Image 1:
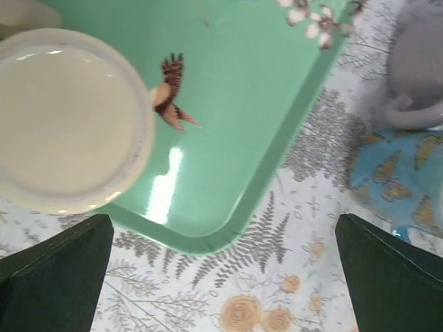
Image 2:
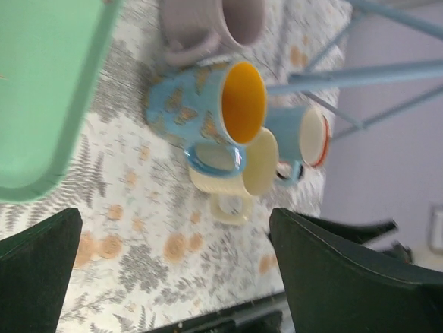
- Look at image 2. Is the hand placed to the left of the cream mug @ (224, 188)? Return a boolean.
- True
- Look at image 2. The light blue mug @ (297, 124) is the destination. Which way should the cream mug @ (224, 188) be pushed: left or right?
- Right
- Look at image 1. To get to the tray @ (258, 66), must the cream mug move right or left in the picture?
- Right
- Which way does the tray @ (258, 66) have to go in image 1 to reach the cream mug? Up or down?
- Down
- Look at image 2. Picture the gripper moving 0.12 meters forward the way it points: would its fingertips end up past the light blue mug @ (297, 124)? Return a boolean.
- False
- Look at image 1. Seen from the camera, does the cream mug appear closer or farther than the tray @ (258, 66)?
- Closer
